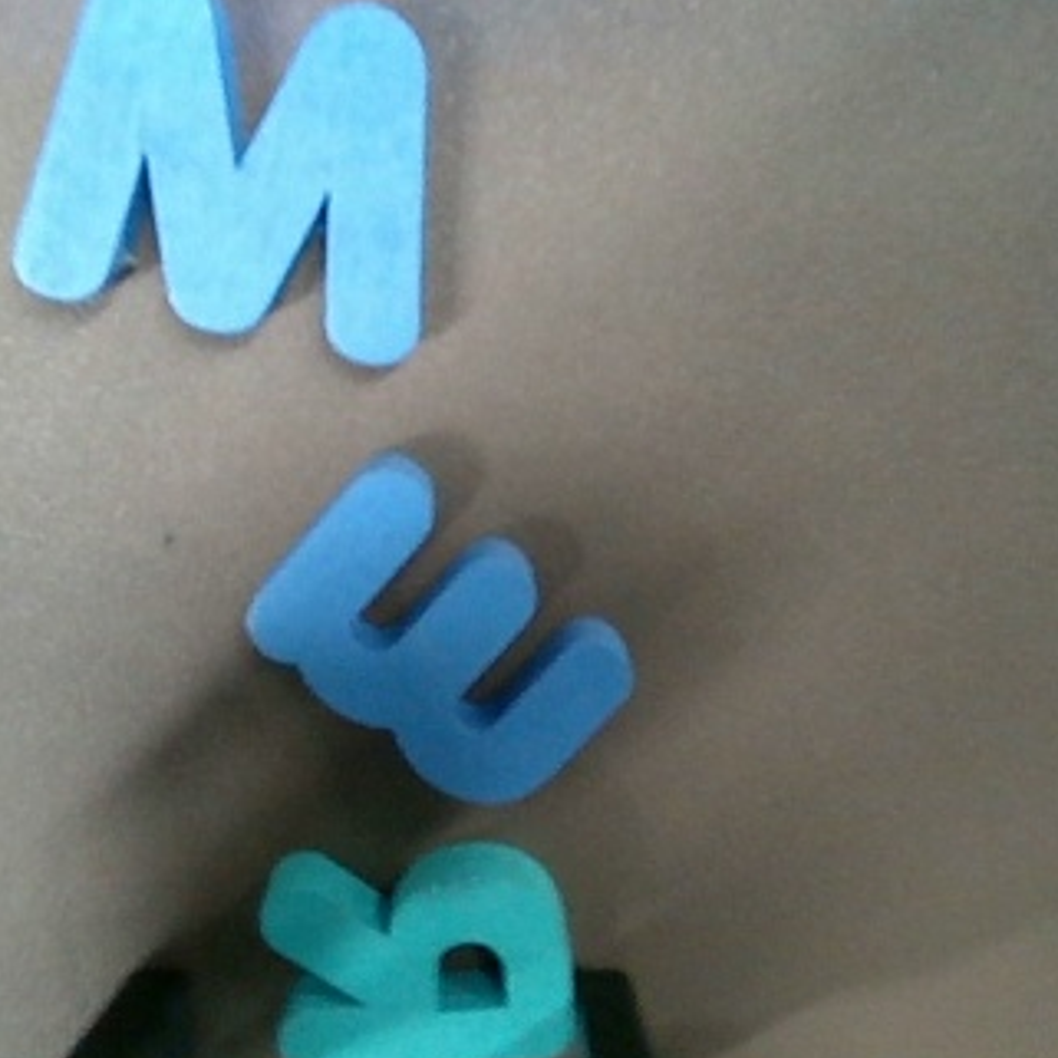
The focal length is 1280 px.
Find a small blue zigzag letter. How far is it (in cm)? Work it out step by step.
Pixel: (140, 123)
Edges: (52, 116), (423, 194)
Size in pixels = sqrt((423 - 52)^2 + (194 - 116)^2) = 379 px
Real size ≈ 3.4 cm
Depth = focal length * real size / size in pixels = 1280 * 3.4 / 379 = 11.5 cm
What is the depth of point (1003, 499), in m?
0.133
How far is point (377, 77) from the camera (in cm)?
11.2
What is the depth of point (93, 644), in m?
0.137
